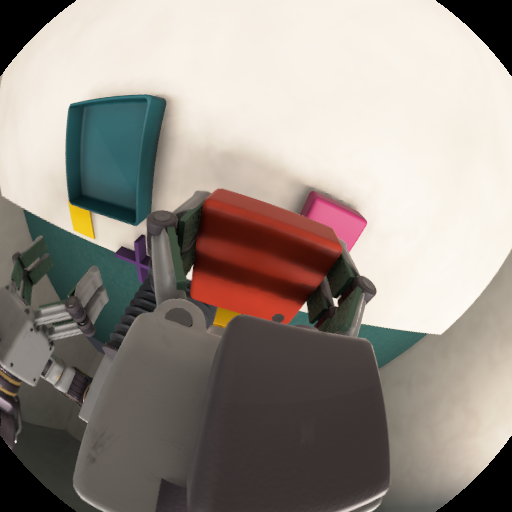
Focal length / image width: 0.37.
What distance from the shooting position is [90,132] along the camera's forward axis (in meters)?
0.191

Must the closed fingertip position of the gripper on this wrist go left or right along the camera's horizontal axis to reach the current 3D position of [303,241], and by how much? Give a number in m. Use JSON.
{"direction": "right", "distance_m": 0.022}

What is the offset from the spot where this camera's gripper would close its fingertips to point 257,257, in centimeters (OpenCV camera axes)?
(-0.4, 0.6, -2.0)

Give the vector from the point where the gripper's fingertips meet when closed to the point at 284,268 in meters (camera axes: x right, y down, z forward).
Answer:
(0.013, 0.013, -0.017)

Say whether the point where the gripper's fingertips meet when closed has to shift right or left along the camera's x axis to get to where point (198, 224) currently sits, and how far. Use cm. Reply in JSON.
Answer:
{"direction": "left", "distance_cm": 4.1}

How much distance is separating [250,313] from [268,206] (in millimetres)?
86

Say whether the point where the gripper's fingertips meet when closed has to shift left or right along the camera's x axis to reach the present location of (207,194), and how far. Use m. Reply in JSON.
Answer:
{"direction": "left", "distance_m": 0.037}

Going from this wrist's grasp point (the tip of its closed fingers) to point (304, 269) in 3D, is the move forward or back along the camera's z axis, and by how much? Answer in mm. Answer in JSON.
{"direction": "back", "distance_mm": 18}

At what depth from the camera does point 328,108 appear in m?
0.180

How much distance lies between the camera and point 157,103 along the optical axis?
16.4 cm

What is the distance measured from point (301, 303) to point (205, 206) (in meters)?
0.097

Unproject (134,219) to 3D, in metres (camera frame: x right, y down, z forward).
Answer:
(-0.200, -0.060, 0.261)

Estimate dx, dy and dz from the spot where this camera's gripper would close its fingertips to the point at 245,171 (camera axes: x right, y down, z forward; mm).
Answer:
(-20, -112, 108)

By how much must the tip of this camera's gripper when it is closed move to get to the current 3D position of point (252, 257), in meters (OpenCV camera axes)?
(-0.008, 0.006, -0.020)

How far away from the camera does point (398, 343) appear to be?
2.013m

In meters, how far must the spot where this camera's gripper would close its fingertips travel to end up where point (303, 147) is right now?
0.171

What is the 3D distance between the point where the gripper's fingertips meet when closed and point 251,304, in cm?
4.4

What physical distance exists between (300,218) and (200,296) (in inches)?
3.78

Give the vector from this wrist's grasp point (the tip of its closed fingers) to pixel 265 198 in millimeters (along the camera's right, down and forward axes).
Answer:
(8, -78, 129)

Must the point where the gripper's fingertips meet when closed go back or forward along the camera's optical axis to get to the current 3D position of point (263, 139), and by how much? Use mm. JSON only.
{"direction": "forward", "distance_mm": 80}
